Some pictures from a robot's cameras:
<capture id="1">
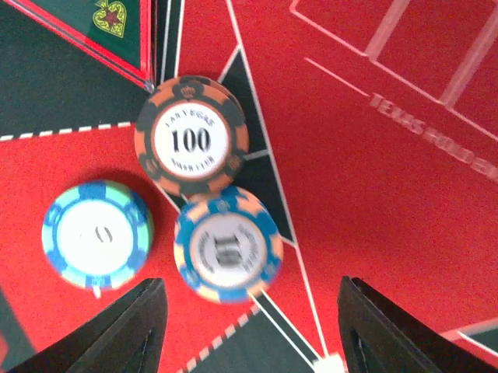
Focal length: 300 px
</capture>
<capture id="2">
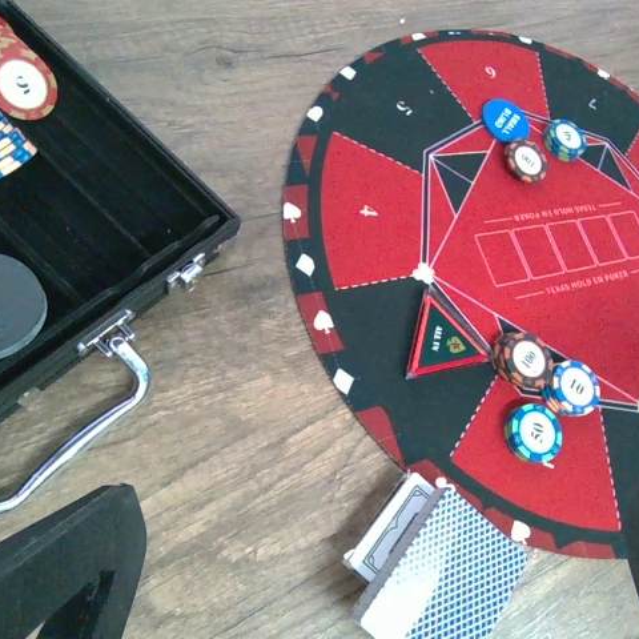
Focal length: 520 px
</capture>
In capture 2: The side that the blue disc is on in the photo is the right.
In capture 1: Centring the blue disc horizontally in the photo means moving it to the right.
